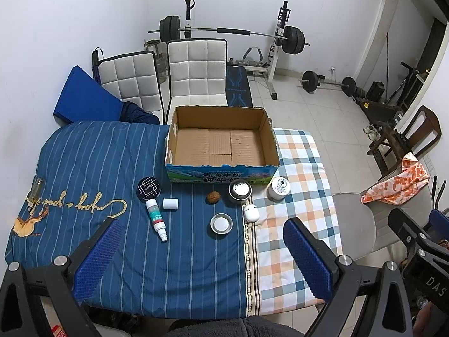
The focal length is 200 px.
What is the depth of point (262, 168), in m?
0.537
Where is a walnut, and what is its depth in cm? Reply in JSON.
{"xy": [214, 197], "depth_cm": 57.9}
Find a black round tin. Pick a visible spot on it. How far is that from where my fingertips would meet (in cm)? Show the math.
Where the fingertips would meet: pixel (201, 212), depth: about 13.1 cm
Black round tin: pixel (149, 189), depth: about 58.7 cm
Ahead = object depth - fingertip depth = 58.7 - 13.1 = 45.6 cm
Right of the fingertips: about -16.3 cm
Down from the fingertips: about 5.0 cm
Distance = sqrt(ahead^2 + right^2 + down^2) = sqrt(45.6^2 + (-16.3)^2 + 5.0^2) = 48.7 cm
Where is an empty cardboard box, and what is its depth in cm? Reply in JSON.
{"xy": [222, 142], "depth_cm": 71.6}
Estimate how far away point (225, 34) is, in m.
1.862
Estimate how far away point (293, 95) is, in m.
2.081
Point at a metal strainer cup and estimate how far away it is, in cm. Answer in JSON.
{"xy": [239, 191], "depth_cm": 55.9}
